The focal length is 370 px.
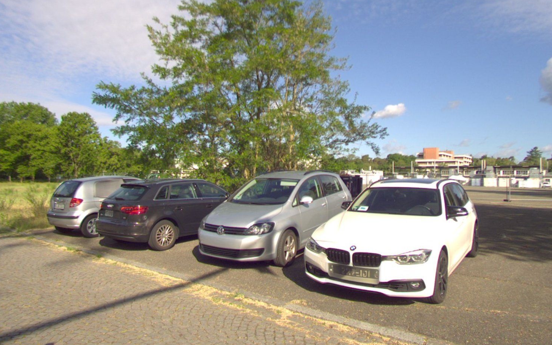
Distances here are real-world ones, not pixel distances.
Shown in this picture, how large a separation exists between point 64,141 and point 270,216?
2367 inches

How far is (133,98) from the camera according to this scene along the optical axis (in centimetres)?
1398

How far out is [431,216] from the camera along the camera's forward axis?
5097 millimetres

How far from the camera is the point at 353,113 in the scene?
1888 centimetres

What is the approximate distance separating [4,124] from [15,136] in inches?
680

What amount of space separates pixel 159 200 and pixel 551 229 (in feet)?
31.7

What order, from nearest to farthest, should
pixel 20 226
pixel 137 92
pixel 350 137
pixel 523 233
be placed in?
pixel 523 233 < pixel 20 226 < pixel 137 92 < pixel 350 137

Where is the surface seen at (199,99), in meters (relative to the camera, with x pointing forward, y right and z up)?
(14.35, -2.98, 2.74)

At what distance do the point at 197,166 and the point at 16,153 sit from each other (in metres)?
66.2

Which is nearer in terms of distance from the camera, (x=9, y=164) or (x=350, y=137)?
(x=350, y=137)

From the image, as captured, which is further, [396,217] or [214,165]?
[214,165]

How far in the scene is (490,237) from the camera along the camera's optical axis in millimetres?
8678

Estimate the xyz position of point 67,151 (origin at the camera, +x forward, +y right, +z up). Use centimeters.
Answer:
(5769, -3251, 327)

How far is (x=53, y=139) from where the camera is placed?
6041 centimetres

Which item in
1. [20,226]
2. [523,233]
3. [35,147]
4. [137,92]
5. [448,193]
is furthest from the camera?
[35,147]

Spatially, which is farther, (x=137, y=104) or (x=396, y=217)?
(x=137, y=104)

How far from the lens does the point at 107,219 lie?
7544 mm

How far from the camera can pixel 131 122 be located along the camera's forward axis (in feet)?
46.5

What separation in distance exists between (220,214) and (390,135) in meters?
12.2

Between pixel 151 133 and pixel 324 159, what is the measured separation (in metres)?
10.4

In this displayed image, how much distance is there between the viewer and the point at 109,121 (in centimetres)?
1315

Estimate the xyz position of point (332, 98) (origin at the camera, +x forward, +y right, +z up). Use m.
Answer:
(18.89, 2.88, 3.70)

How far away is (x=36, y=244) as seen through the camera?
8.81m
